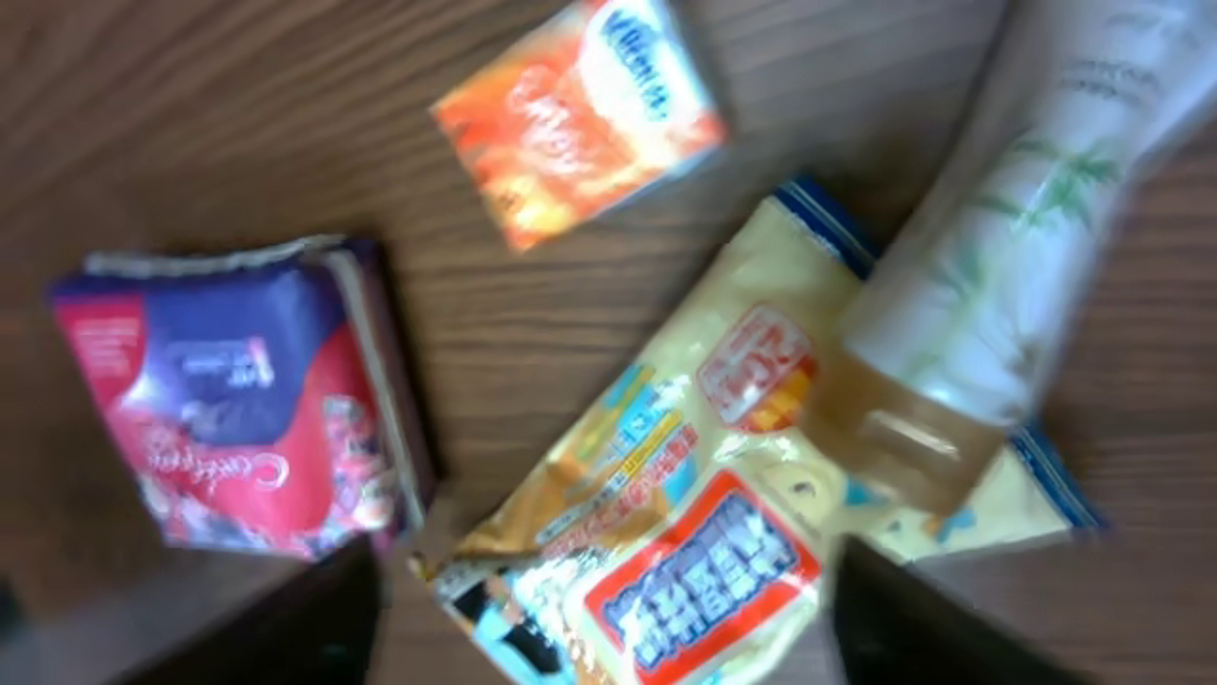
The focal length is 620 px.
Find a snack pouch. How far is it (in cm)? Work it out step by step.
Pixel: (580, 120)
Edge pixels: (468, 170), (686, 55)
Apparent span = sqrt((686 - 468)**2 + (170 - 55)**2) = 246 px
Actual span ~ 7.3 cm
Depth = focal length * actual span / apparent span = 620 * 7.3 / 246 = 18.4 cm
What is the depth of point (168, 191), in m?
0.272
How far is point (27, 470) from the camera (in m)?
0.400
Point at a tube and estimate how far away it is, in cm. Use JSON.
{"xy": [1100, 82], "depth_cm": 11.6}
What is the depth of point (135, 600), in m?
0.417
